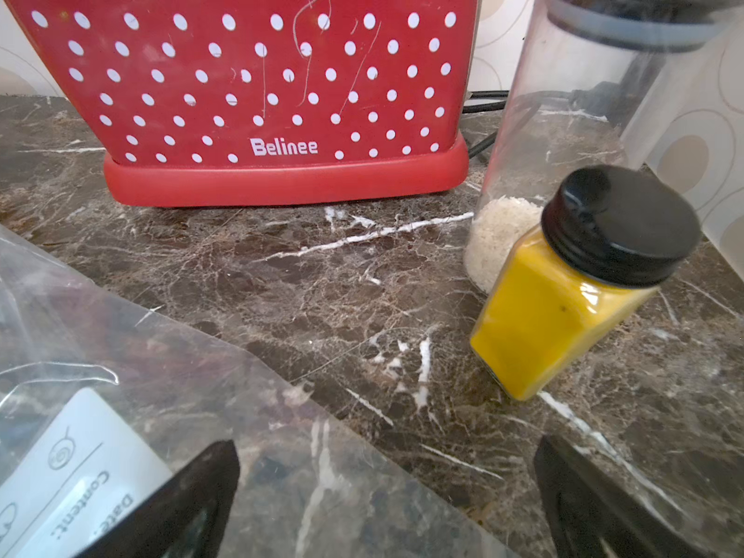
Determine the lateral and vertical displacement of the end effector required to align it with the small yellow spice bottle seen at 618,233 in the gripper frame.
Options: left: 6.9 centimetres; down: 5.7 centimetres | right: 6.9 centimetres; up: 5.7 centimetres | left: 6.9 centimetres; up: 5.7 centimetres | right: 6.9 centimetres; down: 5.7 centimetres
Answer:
right: 6.9 centimetres; up: 5.7 centimetres
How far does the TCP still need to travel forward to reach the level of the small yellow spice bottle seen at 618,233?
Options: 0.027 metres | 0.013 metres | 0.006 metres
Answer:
0.027 metres
